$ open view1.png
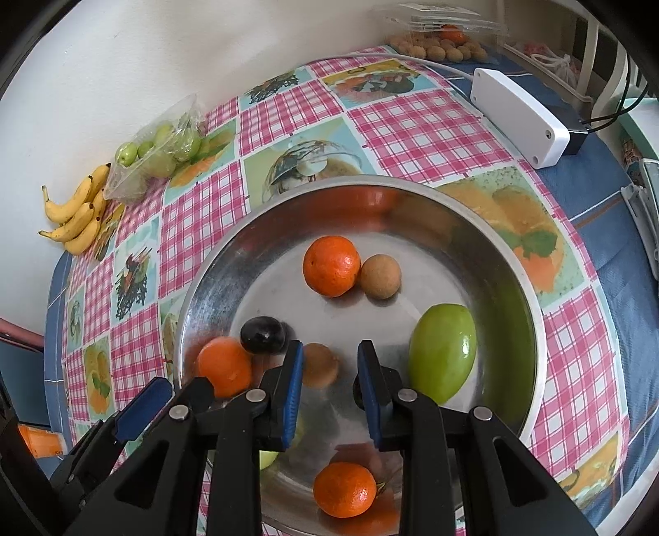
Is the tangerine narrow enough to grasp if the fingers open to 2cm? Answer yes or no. No
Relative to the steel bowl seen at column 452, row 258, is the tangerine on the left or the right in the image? left
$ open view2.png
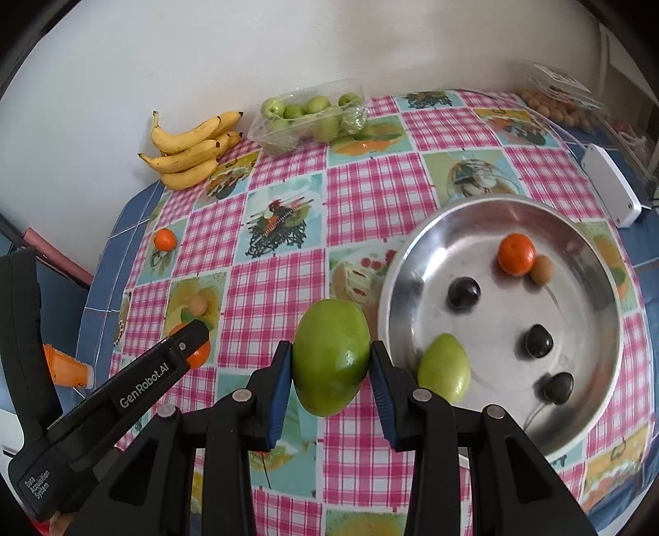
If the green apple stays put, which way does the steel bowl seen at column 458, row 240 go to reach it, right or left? left
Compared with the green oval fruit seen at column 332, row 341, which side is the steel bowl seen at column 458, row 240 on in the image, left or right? right
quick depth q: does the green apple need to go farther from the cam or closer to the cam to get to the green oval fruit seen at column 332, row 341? closer
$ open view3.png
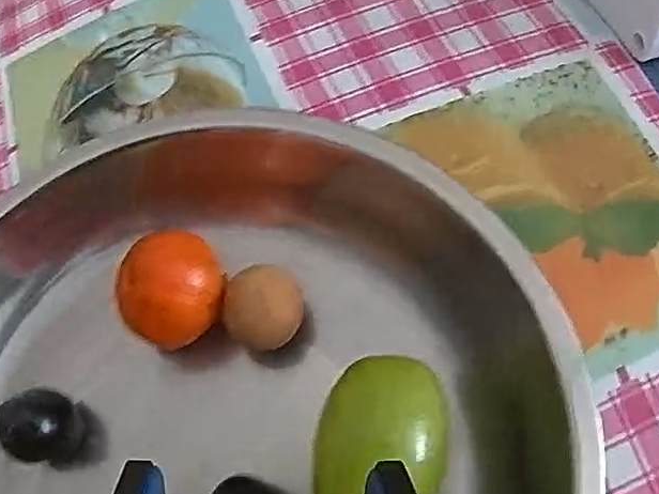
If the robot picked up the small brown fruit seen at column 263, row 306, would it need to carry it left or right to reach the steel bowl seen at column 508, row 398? right
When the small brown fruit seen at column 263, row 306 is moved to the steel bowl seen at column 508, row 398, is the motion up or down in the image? down
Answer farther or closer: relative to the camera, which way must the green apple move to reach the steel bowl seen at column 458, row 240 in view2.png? closer
